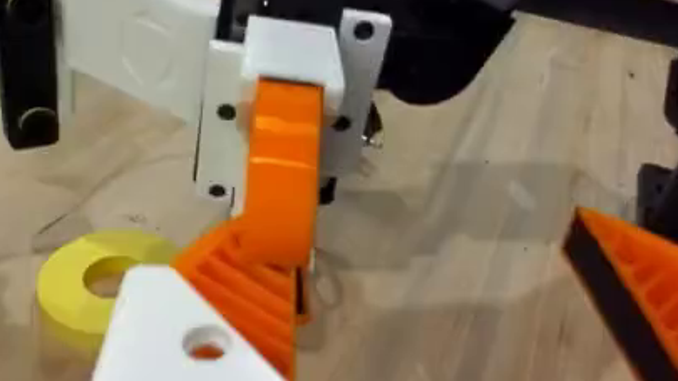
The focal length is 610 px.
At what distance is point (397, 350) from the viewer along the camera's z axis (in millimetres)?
364

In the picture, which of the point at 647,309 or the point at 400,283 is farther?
the point at 400,283

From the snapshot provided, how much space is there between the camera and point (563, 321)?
404 mm

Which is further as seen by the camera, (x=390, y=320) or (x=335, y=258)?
(x=335, y=258)

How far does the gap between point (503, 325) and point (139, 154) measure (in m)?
0.31

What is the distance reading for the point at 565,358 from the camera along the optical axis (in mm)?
379

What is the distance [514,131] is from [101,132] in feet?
1.27

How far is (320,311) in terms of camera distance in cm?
37.9

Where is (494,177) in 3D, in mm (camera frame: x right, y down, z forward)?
(131, -11, 533)

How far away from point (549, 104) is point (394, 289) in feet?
1.17

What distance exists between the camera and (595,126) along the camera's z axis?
0.64m

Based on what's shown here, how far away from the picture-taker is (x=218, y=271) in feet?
0.51

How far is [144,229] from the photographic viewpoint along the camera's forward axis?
16.52 inches

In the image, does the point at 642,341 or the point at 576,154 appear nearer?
the point at 642,341

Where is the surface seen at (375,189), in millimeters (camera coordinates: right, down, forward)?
(29, -1, 495)

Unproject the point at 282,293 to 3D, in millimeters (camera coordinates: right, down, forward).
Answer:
(-15, 26, 154)

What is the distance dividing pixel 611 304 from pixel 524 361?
198mm

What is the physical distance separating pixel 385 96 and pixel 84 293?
384 mm

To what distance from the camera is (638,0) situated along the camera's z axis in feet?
5.19

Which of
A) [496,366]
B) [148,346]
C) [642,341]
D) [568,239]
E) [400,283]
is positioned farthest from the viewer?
[400,283]

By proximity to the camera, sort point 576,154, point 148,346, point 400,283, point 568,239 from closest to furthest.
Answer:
point 148,346 → point 568,239 → point 400,283 → point 576,154

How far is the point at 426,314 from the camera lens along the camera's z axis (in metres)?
0.39

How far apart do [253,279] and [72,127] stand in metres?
0.42
